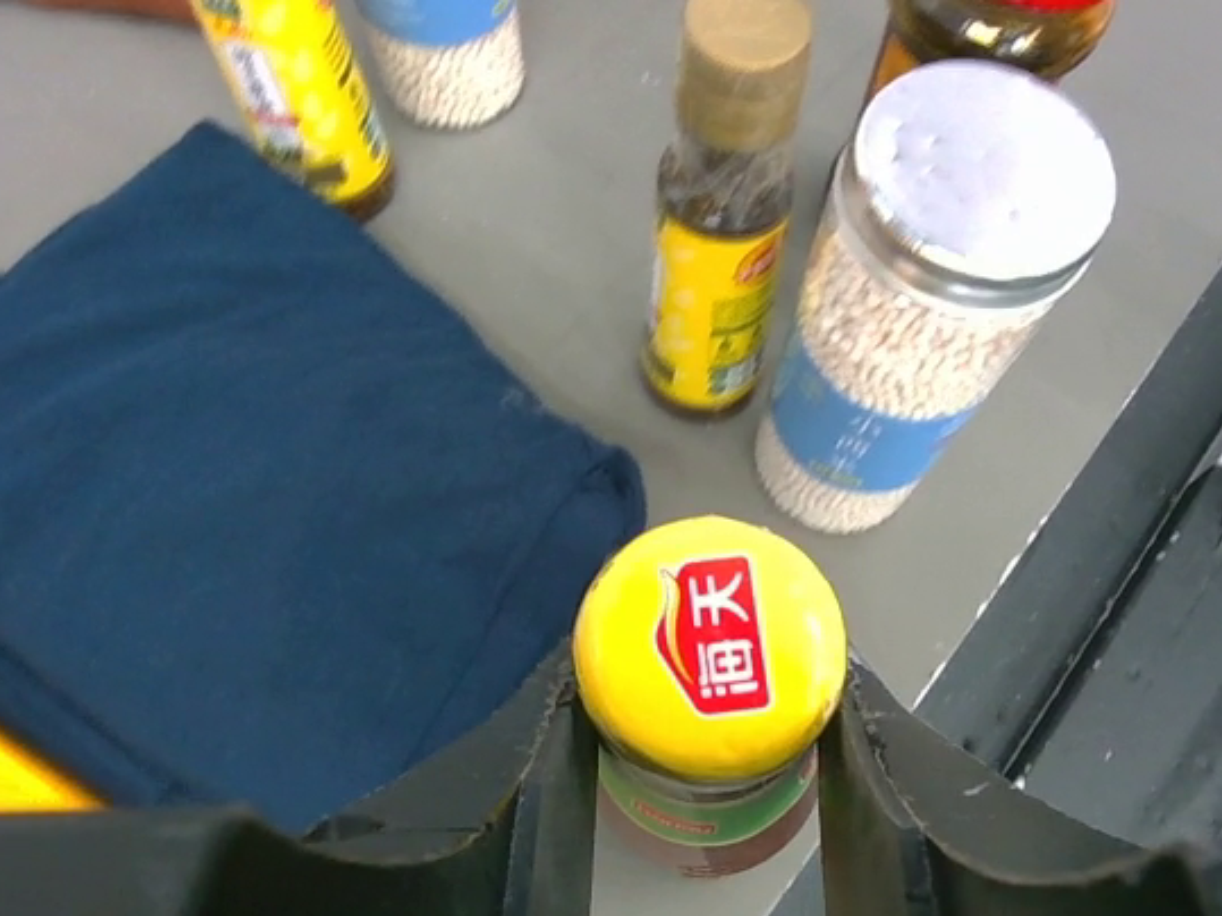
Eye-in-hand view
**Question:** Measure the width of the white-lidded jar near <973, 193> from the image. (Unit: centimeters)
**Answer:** 5.5 cm

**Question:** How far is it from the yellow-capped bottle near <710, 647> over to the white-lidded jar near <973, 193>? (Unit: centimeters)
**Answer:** 12.6 cm

